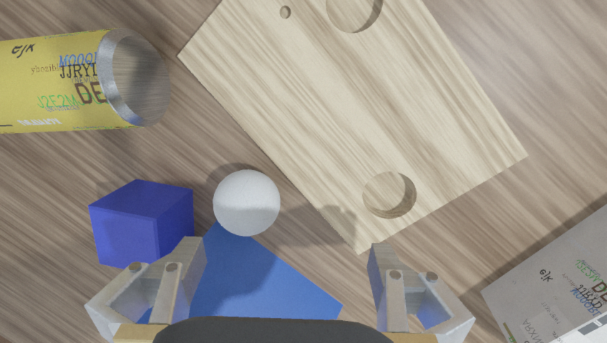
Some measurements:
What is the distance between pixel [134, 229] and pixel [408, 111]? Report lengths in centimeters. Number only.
17.8
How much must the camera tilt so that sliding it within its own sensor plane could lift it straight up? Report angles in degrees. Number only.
67
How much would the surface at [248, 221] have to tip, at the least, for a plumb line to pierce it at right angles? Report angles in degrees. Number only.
22
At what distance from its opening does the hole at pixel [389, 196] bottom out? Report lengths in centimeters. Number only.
1.1
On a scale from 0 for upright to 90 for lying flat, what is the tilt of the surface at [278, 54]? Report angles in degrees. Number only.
90
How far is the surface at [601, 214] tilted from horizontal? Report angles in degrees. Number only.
90
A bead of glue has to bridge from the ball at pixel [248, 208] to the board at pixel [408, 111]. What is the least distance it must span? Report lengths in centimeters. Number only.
0.9
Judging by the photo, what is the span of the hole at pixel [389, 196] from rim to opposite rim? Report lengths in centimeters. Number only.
3.3
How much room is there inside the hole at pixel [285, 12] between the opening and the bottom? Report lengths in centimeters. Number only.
0.5
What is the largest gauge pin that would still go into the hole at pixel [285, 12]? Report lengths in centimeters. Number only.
0.6
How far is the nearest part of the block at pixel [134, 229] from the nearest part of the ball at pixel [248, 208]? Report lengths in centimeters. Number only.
2.9
